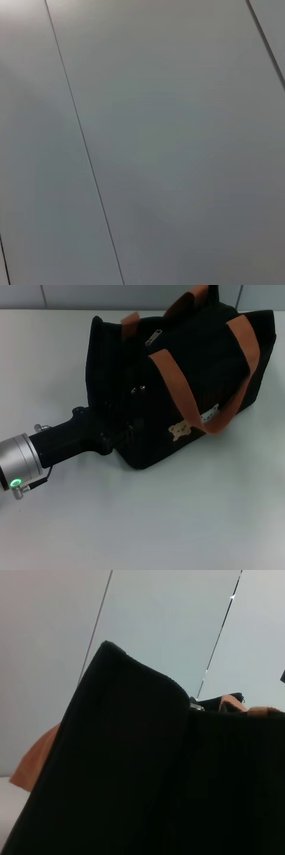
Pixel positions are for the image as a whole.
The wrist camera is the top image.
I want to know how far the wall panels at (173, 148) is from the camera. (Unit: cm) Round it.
about 55 cm
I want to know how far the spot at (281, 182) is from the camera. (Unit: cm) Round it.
about 45 cm
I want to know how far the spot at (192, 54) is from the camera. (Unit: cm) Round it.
about 52 cm
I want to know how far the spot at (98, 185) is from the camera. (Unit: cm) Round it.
about 67 cm
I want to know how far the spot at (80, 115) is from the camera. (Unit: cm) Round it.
about 70 cm
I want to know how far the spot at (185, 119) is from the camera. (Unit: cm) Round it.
about 54 cm
